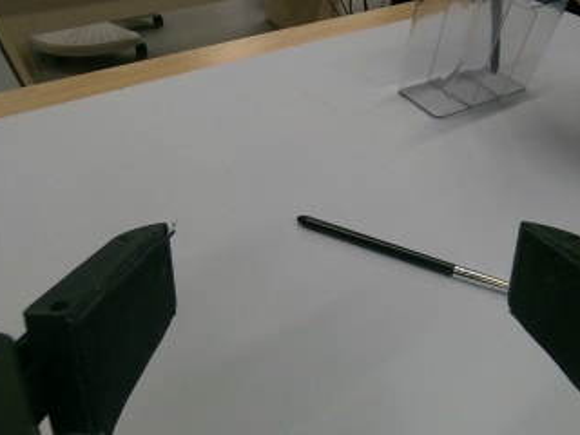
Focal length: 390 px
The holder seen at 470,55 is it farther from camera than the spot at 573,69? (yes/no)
no
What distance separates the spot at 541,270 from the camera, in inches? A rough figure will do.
3 inches
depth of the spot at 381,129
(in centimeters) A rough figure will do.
34 centimeters
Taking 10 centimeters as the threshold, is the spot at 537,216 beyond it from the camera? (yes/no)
yes
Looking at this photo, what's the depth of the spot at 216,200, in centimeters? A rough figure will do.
28 centimeters
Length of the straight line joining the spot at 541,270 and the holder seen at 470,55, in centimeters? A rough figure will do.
29 centimeters
